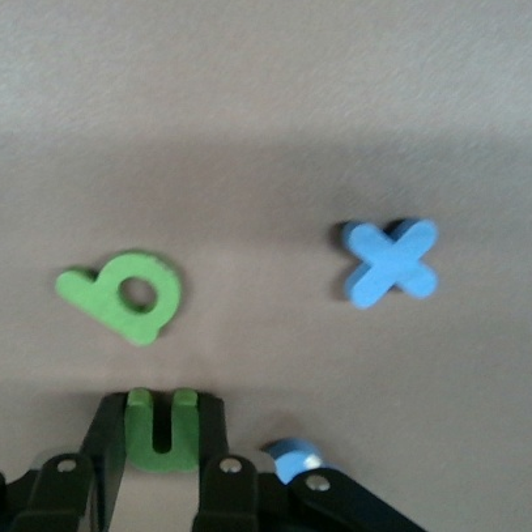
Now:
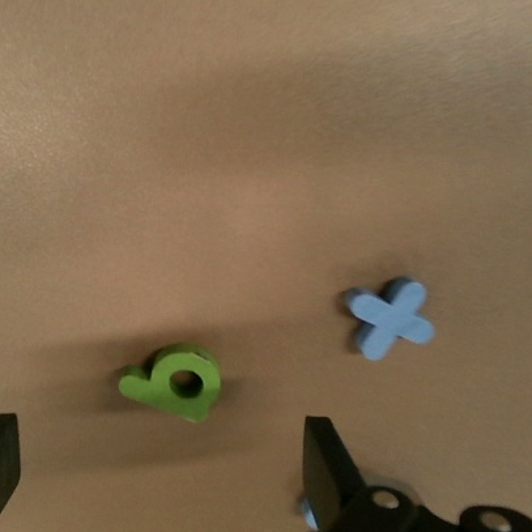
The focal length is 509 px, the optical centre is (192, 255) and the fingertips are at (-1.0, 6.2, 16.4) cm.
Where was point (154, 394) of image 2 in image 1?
[98, 301]
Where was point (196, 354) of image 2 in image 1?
[156, 261]
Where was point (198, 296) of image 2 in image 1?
[172, 199]
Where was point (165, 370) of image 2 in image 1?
[115, 274]
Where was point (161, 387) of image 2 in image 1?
[107, 293]
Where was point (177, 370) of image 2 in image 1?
[130, 276]
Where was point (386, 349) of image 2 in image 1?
[378, 297]
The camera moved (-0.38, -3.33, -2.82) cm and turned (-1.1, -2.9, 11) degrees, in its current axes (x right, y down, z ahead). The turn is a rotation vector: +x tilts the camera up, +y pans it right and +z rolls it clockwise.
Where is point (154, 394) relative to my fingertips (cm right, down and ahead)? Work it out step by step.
Same point in image 1: (98, 301)
Lens distortion: small
Corrected for the turn = (98, 301) rotated by (1.1, 2.9, -11) degrees = (134, 305)
Parallax in y = 305 - 394 = -89 px
Pixels from centre = 305 - 255 = 50 px
Depth = (focal length × move down - pixels from centre × move ahead) / parallax = (509 × (-3.33) - 50 × (-2.82)) / (-89) = (-1694.97 - (-141)) / (-89) = -1553.97 / (-89) = 17.5 cm
Right of the camera = (x - centre x) × depth / focal length = (154 - 192) × 17.5 / 509 = -1.3 cm
Down from the camera = (y - centre y) × depth / focal length = (394 - 255) × 17.5 / 509 = 4.8 cm
From the fingertips = (right, down, depth) - fingertips = (-1.3, 4.8, 17.5) - (-1.0, 6.2, 16.4) = (-0.3, -1.4, 1.1) cm
Between the fingers? maybe
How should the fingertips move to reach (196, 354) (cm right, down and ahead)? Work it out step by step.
Same point in image 1: (156, 261)
Lens distortion: small
Corrected for the turn = (156, 261) rotated by (1.1, 2.9, -11) degrees = (183, 256)
Parallax in y = 256 - 354 = -98 px
Pixels from centre = 256 - 255 = 1 px
Depth = (focal length × move down - pixels from centre × move ahead) / parallax = (509 × (-3.33) - 1 × (-2.82)) / (-98) = (-1694.97 - (-2.82)) / (-98) = -1692.15 / (-98) = 17.3 cm
Right of the camera = (x - centre x) × depth / focal length = (196 - 192) × 17.3 / 509 = 0.1 cm
Down from the camera = (y - centre y) × depth / focal length = (354 - 255) × 17.3 / 509 = 3.4 cm
From the fingertips = (right, down, depth) - fingertips = (0.1, 3.4, 17.3) - (-1.0, 6.2, 16.4) = (1.1, -2.8, 0.9) cm
Between the fingers? no
